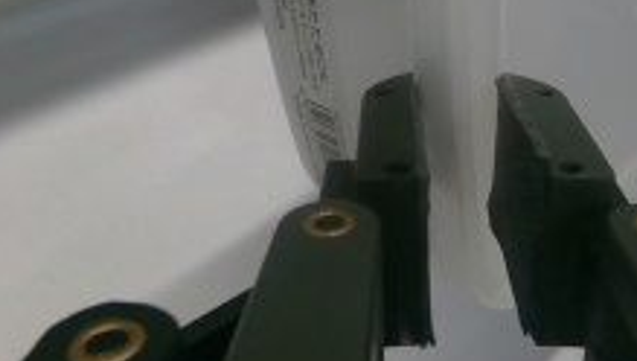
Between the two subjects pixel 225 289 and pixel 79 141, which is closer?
pixel 225 289

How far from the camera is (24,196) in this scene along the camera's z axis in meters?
0.201

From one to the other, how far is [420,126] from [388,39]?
0.109 feet

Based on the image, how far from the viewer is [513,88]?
0.102m

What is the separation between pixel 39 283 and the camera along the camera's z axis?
18.7 centimetres

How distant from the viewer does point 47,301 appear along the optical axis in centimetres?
18.5

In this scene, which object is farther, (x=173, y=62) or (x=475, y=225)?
(x=173, y=62)

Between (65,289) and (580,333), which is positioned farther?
(65,289)

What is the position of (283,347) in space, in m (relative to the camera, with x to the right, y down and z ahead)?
(-0.003, 0.015, 0.060)

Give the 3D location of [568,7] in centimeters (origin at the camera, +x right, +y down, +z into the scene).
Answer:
(5.8, -4.0, 13.9)

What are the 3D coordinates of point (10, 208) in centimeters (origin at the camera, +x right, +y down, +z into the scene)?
(-8.7, 0.8, 19.8)

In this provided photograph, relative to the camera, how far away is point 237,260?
199mm

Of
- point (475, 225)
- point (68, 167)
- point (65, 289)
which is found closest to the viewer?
point (475, 225)

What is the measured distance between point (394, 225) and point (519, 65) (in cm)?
6.9

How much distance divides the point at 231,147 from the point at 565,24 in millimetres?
121

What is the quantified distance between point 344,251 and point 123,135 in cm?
16.1

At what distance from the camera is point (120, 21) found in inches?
9.58

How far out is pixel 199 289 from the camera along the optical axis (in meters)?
0.192

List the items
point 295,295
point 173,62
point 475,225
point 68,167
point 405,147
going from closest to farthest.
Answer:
point 295,295 → point 405,147 → point 475,225 → point 68,167 → point 173,62

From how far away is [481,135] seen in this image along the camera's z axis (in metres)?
0.111

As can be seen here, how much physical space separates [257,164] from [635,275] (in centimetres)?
16.6

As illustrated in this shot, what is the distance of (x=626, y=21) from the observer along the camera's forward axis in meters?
0.153

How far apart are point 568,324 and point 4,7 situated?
21.5cm
